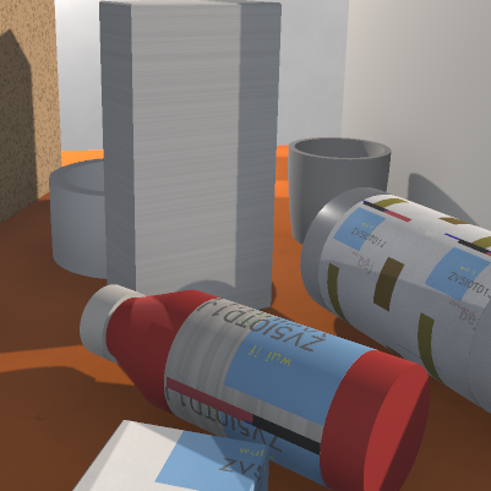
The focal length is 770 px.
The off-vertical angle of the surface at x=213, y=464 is 90°.
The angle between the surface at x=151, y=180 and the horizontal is 90°.
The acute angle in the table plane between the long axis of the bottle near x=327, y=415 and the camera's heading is 54°.
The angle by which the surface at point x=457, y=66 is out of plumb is 0°.
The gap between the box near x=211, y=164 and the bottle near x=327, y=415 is 1.7 cm.
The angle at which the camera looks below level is 20°.
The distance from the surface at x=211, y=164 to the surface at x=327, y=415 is 14.9 cm.
